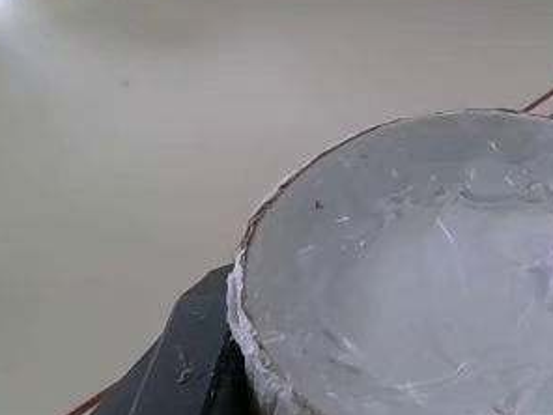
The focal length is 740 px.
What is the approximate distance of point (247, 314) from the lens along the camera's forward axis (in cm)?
7.0

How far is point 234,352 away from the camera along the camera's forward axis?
0.241ft

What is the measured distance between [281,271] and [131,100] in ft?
0.601

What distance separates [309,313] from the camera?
70 millimetres

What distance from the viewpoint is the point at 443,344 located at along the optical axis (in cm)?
6.7

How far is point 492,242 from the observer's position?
7.6 centimetres

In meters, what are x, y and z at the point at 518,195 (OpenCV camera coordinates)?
(0.027, -0.001, 0.079)

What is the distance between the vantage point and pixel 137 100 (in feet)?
0.807

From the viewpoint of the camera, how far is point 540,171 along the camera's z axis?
0.080m

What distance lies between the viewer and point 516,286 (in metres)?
0.071

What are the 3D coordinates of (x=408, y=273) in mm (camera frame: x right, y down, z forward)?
(13, 7, 74)

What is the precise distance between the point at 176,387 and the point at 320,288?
16 mm

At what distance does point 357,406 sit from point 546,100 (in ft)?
0.647

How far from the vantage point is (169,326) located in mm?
78

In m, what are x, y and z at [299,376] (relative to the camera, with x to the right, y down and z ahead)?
(0.002, 0.015, 0.064)
